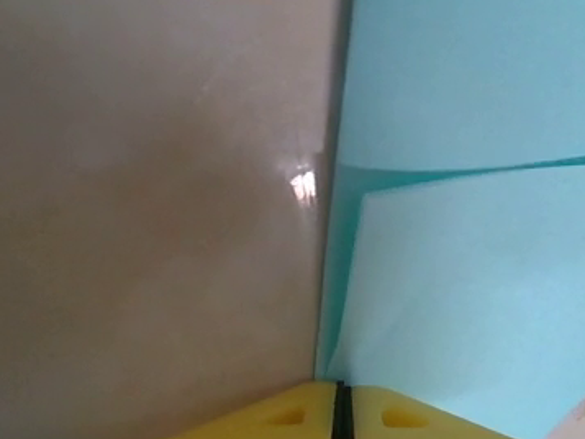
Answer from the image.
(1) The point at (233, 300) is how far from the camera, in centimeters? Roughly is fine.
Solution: 8 centimeters
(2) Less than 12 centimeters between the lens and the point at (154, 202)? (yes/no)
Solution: yes
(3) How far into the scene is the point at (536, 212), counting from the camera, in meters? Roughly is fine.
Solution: 0.10 meters
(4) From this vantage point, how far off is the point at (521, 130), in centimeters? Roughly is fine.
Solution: 9 centimeters
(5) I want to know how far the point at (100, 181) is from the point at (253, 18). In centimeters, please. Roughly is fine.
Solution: 2 centimeters
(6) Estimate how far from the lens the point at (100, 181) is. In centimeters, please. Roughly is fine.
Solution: 7 centimeters
